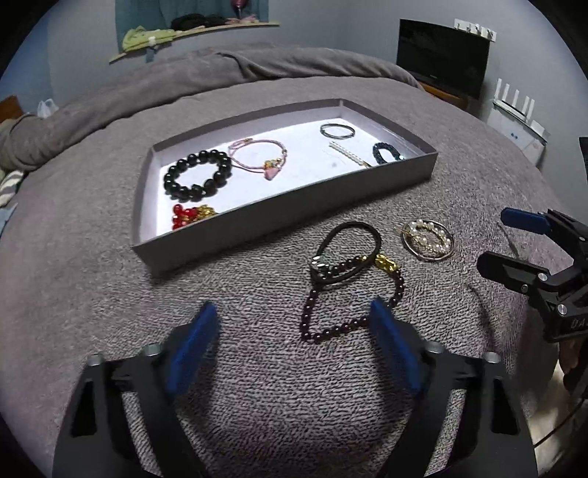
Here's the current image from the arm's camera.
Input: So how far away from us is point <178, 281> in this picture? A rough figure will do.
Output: 6 in
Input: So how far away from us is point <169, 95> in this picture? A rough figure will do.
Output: 19 in
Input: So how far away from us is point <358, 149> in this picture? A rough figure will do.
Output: 10 in
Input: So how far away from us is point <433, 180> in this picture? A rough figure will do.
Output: 8 in
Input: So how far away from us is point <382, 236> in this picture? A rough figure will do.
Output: 6 in
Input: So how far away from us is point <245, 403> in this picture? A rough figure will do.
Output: 4 in
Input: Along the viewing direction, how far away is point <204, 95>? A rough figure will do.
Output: 19 in
